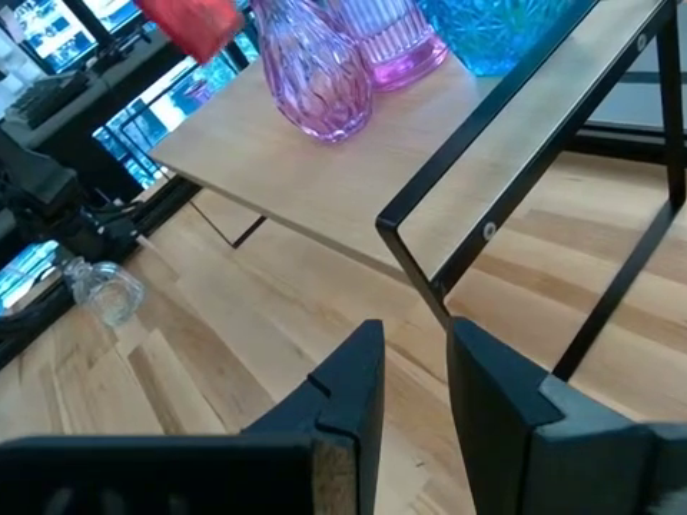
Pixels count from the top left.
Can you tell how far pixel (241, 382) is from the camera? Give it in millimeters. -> The depth is 409 millimeters.
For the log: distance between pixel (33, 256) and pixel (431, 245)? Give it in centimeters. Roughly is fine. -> My estimate is 101 centimeters.
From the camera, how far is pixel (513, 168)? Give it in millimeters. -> Approximately 192 millimeters.
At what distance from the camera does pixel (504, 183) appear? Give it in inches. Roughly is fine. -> Estimated at 7 inches.
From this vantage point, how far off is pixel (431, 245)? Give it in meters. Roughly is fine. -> Approximately 0.19 meters.
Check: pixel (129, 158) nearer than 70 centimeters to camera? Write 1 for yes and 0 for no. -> 0
